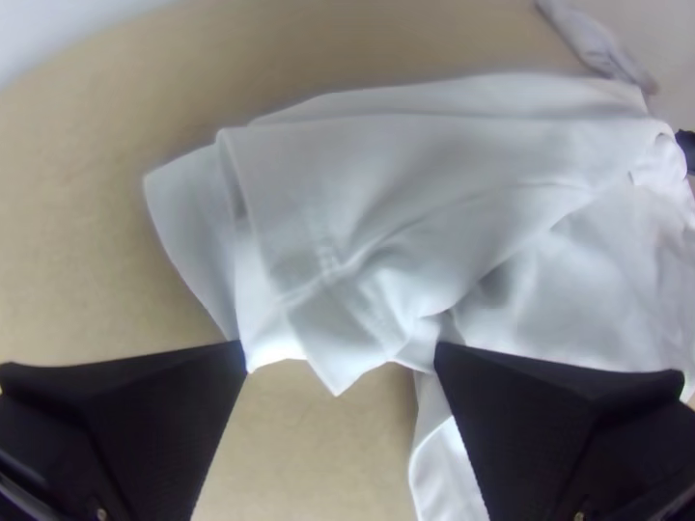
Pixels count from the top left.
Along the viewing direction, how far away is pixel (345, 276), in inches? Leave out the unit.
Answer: 5.0
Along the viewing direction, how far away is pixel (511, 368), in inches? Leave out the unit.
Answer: 2.7
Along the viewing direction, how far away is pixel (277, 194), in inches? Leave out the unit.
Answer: 5.1
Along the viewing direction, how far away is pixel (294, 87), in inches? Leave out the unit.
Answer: 6.0
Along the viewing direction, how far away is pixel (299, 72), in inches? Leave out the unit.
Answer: 6.1
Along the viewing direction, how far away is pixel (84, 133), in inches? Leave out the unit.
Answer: 4.6
